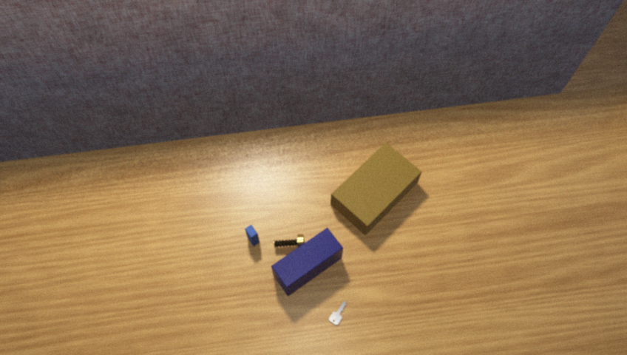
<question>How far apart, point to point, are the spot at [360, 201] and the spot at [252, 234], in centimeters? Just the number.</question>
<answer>21.3</answer>
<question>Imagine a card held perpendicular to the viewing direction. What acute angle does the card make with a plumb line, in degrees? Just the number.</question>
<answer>64</answer>
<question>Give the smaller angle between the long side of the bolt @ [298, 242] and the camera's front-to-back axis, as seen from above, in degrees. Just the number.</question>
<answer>86</answer>
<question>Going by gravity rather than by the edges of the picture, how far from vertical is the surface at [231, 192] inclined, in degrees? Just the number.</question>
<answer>90</answer>
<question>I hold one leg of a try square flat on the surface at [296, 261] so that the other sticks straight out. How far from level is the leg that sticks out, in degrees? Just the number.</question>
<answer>90</answer>
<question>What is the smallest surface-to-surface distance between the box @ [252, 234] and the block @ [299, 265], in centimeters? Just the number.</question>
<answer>7.0</answer>
